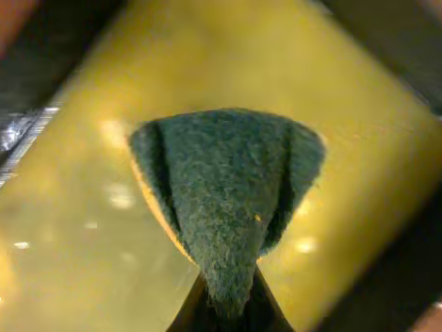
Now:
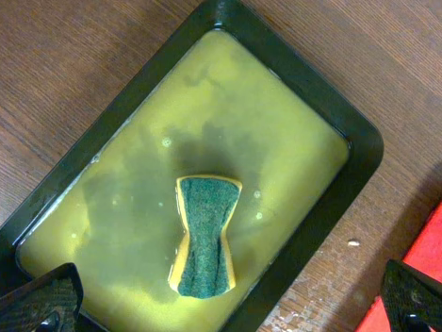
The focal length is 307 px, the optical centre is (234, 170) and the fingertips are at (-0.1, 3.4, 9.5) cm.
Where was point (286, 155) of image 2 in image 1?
[334, 168]
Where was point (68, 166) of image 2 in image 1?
out of view
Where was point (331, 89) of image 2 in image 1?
[430, 17]
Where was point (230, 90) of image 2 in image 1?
[234, 41]
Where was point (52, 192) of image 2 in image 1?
out of view
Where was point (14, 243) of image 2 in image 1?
out of view
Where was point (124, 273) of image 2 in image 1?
out of view
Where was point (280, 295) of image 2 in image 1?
out of view
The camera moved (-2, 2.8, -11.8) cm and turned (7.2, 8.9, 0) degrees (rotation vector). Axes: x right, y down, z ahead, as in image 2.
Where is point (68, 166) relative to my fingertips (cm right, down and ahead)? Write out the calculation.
Match in image 1: out of view, so can't triangulate
Estimated depth ≈ 21.8 cm
Right of the camera = (x - centre x) * depth / focal length = (68 - 234) * 21.8 / 307 = -11.8 cm
Down from the camera = (y - centre y) * depth / focal length = (166 - 170) * 21.8 / 307 = -0.3 cm
Offset = (right, down, depth) - fingertips = (-11.8, -0.3, 21.8) - (-0.1, 3.4, 9.5) = (-11.7, -3.7, 12.3) cm
Between the fingers? no
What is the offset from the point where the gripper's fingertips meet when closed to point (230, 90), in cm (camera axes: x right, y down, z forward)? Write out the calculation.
Match in image 1: (234, 41)
Lens distortion: small
Corrected for the turn = (234, 41) rotated by (-7.2, -8.9, 0) degrees = (187, 83)
Parallax in x = 187 - 230 = -43 px
Pixels from centre = 187 - 234 = -47 px
Depth = (focal length * move right - pixels from centre * move ahead) / parallax = (307 * (-2) - (-47) * (-11.8)) / (-43) = (-614 - 554.6) / (-43) = -1168.6 / (-43) = 27.2 cm
Right of the camera = (x - centre x) * depth / focal length = (230 - 234) * 27.2 / 307 = -0.4 cm
Down from the camera = (y - centre y) * depth / focal length = (90 - 170) * 27.2 / 307 = -7.1 cm
Offset = (right, down, depth) - fingertips = (-0.4, -7.1, 27.2) - (-0.1, 3.4, 9.5) = (-0.3, -10.5, 17.7) cm
Between the fingers? no
